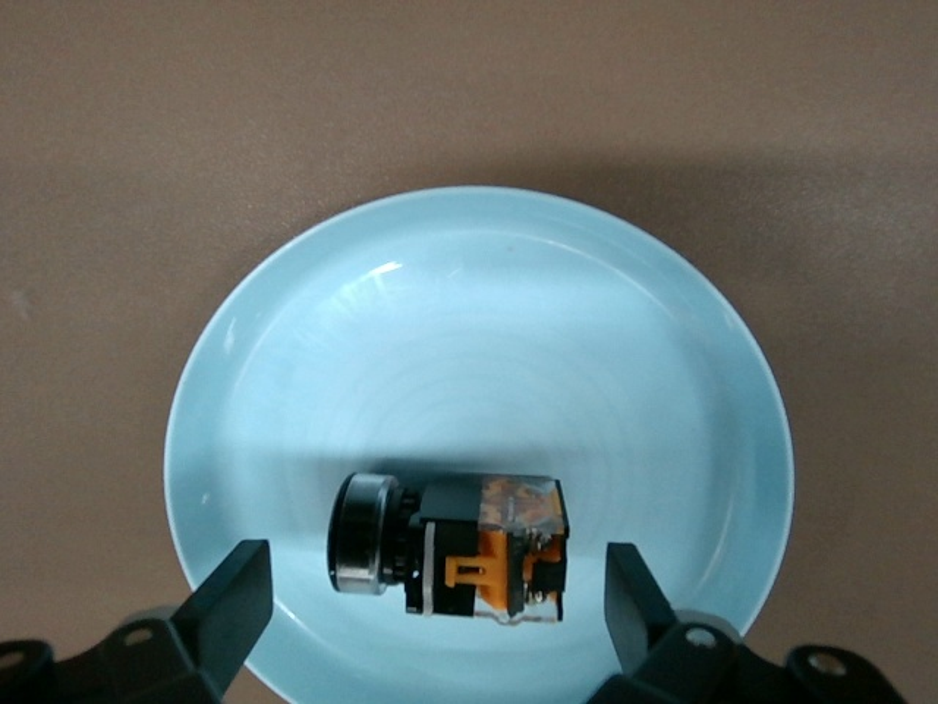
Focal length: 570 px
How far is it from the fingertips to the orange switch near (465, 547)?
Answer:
0.02 m
